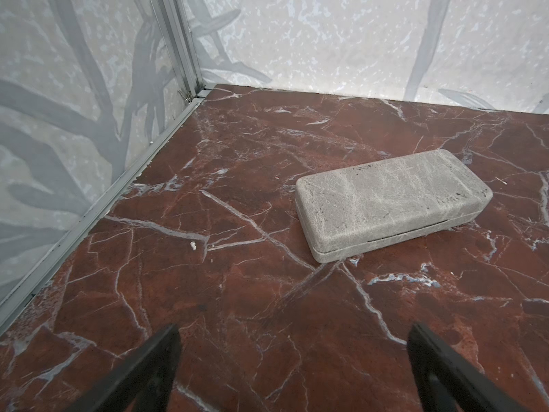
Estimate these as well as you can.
1. If you measured straight from pixel (x=100, y=306) to pixel (x=44, y=327) with a ruler, what would you get?
about 0.034 m
2. If you measured straight from pixel (x=25, y=199) to pixel (x=497, y=17) with a ruler, what would you get?
about 0.595 m
3. If you measured straight from pixel (x=25, y=16) to pixel (x=514, y=170) with a ruler, what would you get?
about 0.517 m
4. Which lies at a shorter distance from the camera: pixel (x=514, y=170) or pixel (x=100, y=306)?
pixel (x=100, y=306)
5. please estimate depth for pixel (x=25, y=16)
about 0.233 m
6. What's the depth of pixel (x=497, y=17) in this frame?
about 0.287 m
